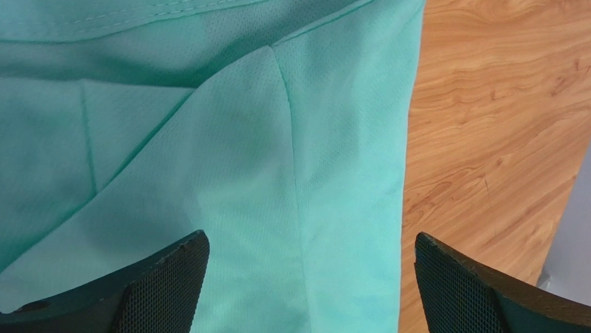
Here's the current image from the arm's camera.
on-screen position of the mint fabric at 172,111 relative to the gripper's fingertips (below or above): Above
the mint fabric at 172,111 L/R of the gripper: Left
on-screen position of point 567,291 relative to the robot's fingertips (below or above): Below
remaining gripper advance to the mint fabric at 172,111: 3.2 centimeters
